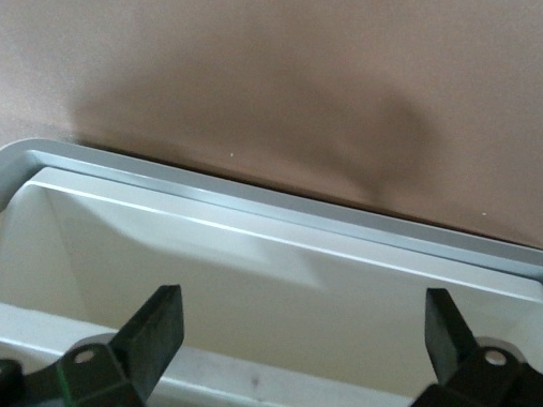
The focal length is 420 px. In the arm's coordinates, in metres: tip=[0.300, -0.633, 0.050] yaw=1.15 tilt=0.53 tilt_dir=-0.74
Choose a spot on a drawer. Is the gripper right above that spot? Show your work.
Drawer: at (293, 245)
Spot straight below the gripper: (303, 311)
Gap right in the image ≈ -0.011 m
Gap up in the image ≈ 0.005 m
Image right, in the arm's axes = (cos(yaw), sin(yaw)) = (cos(1.15), sin(1.15)) = (0.408, 0.913)
Image up, in the arm's axes = (-sin(yaw), cos(yaw)) = (-0.913, 0.408)
Move = gap right × image right + gap up × image up = -0.011 × (0.408, 0.913) + 0.005 × (-0.913, 0.408) = (-0.009, -0.008) m
Target = tip + move = (0.300, -0.633) + (-0.009, -0.008) = (0.291, -0.641) m
Length of the move = √((-0.009)² + (-0.008)²) = 0.012 m
Lined up (within 0.02 m)? 0.012 < 0.02, so yes
